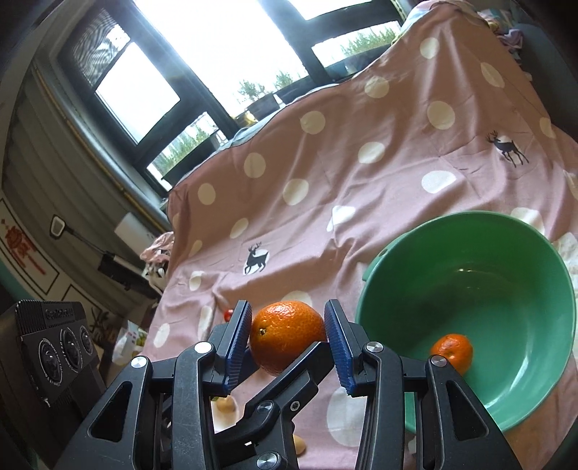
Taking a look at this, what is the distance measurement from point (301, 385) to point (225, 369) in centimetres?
3.4

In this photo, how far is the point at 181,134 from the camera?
3.721 feet

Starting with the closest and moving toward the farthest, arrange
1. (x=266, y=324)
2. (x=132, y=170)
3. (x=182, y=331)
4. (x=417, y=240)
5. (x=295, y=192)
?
1. (x=266, y=324)
2. (x=417, y=240)
3. (x=182, y=331)
4. (x=295, y=192)
5. (x=132, y=170)

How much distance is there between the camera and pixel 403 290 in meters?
0.214

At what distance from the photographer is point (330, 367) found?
10.1cm

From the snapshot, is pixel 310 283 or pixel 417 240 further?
pixel 310 283

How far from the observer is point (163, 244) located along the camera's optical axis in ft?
2.620

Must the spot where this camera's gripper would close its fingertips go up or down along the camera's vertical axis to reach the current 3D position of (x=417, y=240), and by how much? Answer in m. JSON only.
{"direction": "up", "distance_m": 0.044}

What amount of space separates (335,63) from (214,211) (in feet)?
3.438

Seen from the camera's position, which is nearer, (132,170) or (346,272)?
(346,272)

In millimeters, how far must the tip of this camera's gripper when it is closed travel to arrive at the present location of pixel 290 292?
226

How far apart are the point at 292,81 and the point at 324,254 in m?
1.168

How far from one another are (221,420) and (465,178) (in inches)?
21.27

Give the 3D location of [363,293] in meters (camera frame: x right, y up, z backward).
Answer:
(0.067, -0.040, -0.187)

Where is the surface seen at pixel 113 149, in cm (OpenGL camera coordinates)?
(-112.6, 64.0, -100.4)

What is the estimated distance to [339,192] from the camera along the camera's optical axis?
0.451 metres

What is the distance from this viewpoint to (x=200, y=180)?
65.5 centimetres

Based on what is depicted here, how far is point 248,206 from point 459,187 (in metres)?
0.528

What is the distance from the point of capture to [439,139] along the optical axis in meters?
0.350

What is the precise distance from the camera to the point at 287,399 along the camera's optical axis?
7.5 centimetres

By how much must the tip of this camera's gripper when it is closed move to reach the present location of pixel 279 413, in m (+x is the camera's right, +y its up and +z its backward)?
(-0.004, -0.026, 0.062)

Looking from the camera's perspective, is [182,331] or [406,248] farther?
[182,331]

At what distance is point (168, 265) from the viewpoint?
0.732 m

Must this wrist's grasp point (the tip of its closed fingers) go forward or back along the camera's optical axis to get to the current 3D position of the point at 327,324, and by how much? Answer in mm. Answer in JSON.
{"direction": "back", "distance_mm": 20}

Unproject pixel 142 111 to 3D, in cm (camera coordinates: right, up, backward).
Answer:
(-91.0, 85.5, -97.7)

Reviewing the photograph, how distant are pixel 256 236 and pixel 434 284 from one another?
16.03 inches

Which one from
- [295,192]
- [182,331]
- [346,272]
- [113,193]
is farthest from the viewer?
[113,193]
